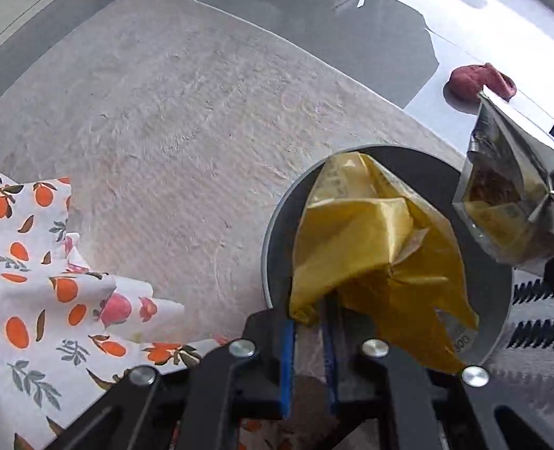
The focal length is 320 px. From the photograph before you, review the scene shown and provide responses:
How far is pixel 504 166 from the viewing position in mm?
92

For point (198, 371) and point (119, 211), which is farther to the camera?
point (119, 211)

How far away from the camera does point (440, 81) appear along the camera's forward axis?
0.671 metres

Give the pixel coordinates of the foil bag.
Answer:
[527,202]

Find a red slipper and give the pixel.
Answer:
(483, 82)

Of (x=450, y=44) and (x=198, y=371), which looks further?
(x=450, y=44)

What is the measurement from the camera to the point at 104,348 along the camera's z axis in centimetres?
22.2

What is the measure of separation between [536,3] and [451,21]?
82.2 cm

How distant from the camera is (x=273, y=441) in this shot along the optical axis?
1.143 feet

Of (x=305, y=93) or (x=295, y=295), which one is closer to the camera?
(x=295, y=295)

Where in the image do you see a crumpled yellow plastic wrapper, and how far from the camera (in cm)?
(374, 248), 9.3 cm

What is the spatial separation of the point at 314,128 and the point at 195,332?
434 millimetres

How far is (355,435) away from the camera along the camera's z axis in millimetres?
303

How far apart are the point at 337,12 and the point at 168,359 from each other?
0.926 meters

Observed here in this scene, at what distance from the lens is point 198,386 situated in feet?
0.220

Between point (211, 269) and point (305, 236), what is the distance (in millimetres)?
436

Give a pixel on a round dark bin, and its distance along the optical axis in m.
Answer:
(490, 328), 0.225 m

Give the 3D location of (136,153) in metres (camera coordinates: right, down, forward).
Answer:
(-0.292, -0.142, 0.608)

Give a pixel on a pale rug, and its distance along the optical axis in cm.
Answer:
[181, 112], 63.8 cm

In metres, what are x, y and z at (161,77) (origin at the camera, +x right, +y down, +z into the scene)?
(-0.284, -0.345, 0.680)

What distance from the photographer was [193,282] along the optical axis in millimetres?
516

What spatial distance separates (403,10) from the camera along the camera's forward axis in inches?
30.85
